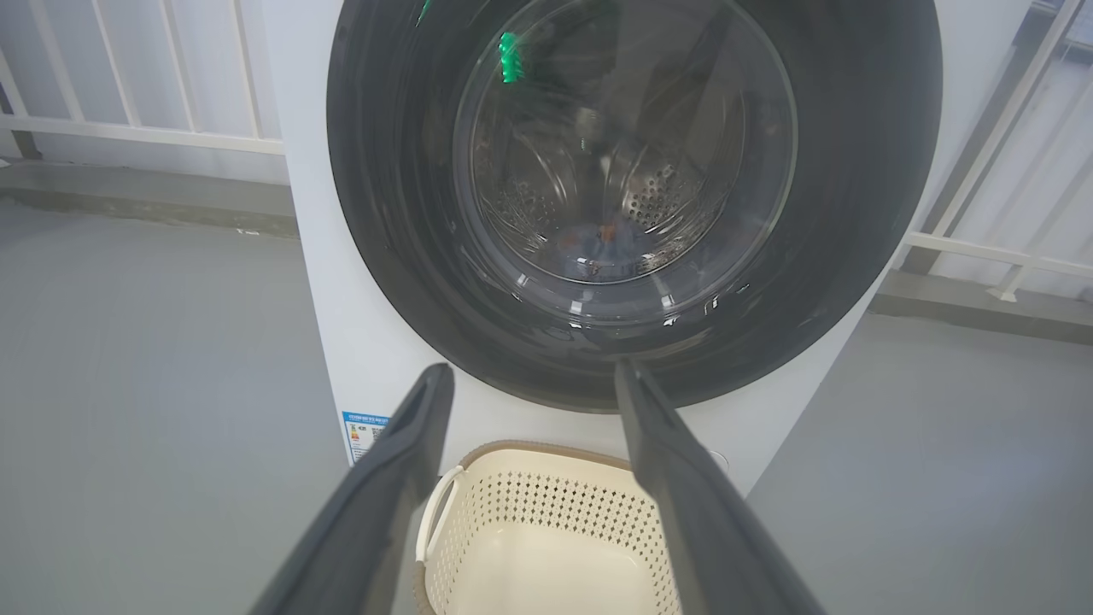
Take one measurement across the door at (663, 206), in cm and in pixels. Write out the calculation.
Real size ~ 46.1 cm
Edge pixels: (341, 206), (914, 206)
Size in pixels = 914 - 341 = 573 px
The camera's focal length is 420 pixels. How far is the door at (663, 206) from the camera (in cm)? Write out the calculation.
Depth = focal length * real size / size in pixels = 420 * 46.1 / 573 = 33.8 cm
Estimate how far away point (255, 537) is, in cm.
49.0
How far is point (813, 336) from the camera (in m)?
0.379
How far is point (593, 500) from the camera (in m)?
0.518
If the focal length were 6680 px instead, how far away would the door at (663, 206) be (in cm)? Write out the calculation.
Depth = focal length * real size / size in pixels = 6680 * 46.1 / 573 = 537.4 cm
